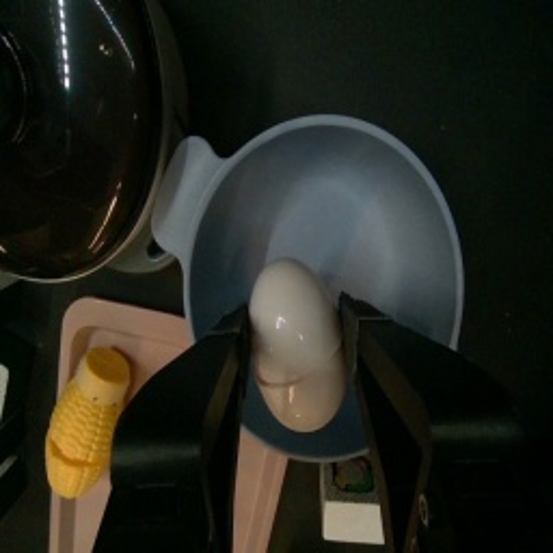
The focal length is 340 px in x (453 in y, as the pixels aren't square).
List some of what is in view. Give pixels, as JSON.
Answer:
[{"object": "corn cob", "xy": [89, 422]}, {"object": "blue-grey bowl", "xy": [366, 197]}, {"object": "black pot lid", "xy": [65, 132]}, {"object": "cream egg", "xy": [292, 335]}]

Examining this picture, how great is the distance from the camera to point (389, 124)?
0.722 ft

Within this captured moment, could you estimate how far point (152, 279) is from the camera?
25.3cm
